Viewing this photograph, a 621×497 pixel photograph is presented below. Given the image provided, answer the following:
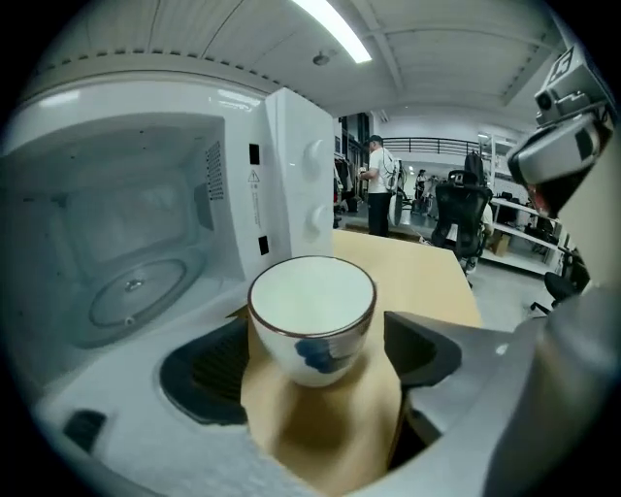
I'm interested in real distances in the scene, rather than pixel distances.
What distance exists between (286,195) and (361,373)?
185 millimetres

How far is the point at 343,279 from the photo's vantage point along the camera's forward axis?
4.07 inches

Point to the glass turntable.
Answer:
(136, 287)

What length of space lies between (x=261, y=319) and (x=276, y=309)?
0.016 meters

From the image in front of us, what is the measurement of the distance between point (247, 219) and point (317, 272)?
0.319 ft

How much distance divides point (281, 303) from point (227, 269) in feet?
0.422

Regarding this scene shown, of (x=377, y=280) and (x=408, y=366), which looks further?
(x=377, y=280)

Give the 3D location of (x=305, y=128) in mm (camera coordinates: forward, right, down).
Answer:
(141, -8, -137)

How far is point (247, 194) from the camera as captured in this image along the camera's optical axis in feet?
0.469

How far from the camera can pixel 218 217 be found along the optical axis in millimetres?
159

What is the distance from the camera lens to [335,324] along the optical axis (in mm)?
77

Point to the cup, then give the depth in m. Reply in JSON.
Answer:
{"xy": [312, 315], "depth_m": 0.081}

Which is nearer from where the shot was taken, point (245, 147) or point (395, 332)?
point (395, 332)

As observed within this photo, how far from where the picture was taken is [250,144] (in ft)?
0.423

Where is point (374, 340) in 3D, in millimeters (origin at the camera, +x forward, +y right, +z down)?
(132, 65, 97)

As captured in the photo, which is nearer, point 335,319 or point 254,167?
point 335,319

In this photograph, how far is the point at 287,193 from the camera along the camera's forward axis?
5.82 inches

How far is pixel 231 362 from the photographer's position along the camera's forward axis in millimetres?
67

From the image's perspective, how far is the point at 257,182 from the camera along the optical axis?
147 mm
